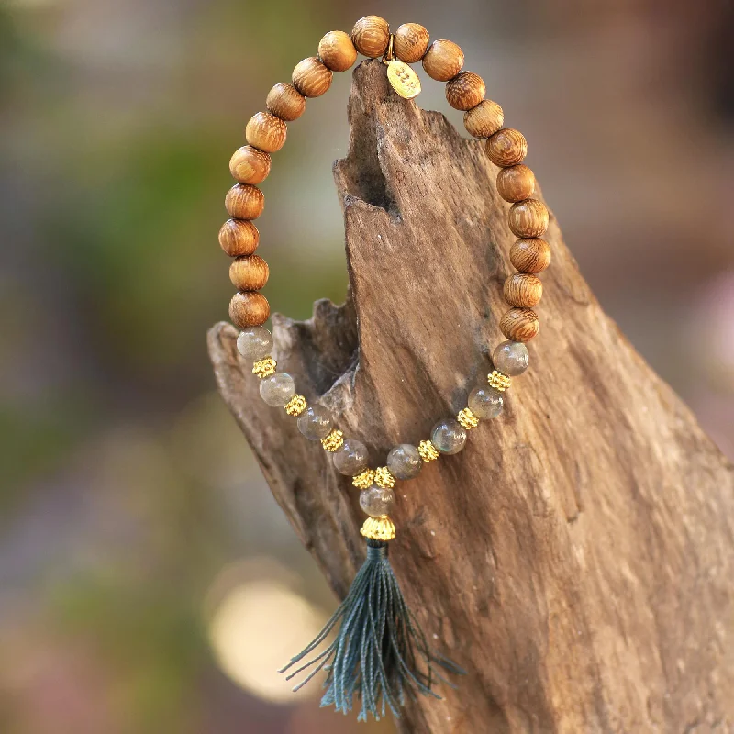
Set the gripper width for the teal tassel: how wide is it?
I'd say 0.024 meters.
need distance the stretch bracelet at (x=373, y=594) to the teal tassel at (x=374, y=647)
approx 0.007 meters
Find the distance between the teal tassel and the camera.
Roughly 0.154 meters.
